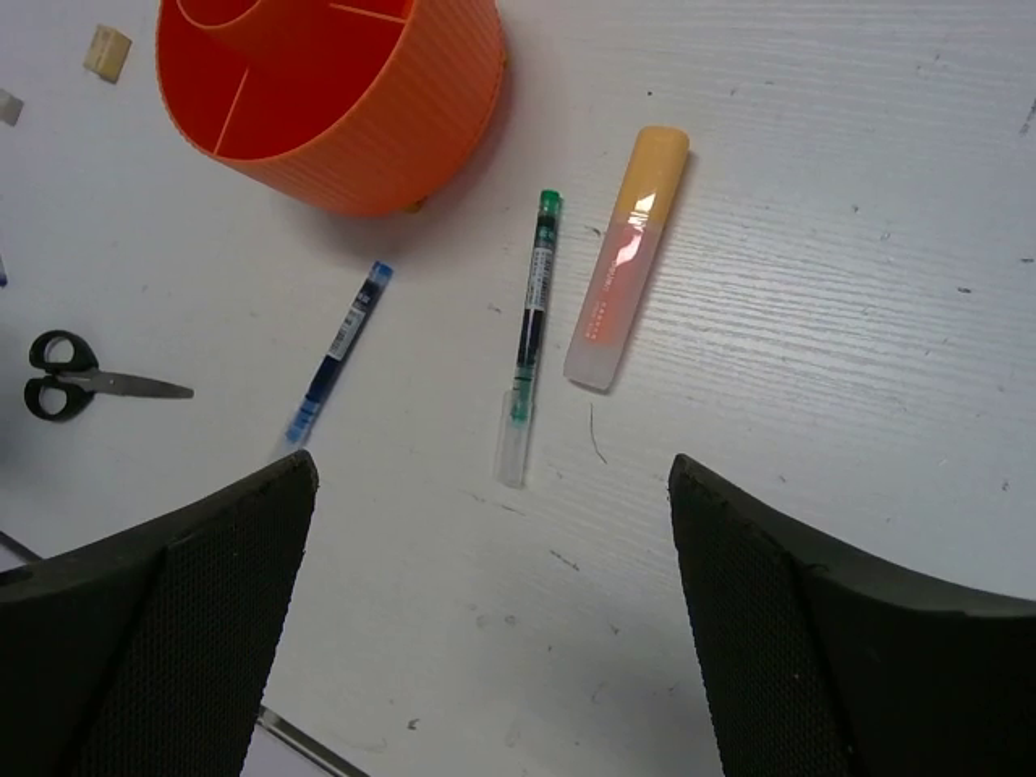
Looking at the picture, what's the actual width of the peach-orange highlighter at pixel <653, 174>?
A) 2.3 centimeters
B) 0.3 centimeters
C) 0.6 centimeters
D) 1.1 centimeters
A

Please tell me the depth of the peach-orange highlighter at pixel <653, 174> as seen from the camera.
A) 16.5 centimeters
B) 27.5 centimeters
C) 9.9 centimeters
B

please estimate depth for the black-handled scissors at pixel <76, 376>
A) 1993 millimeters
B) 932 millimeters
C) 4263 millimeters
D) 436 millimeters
D

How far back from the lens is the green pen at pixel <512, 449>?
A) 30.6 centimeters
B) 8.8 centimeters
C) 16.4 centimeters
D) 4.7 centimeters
A

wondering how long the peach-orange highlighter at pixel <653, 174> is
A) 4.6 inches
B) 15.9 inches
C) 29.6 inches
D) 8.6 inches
A

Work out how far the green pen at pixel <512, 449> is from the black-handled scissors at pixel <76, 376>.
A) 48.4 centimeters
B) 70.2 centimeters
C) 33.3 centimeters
C

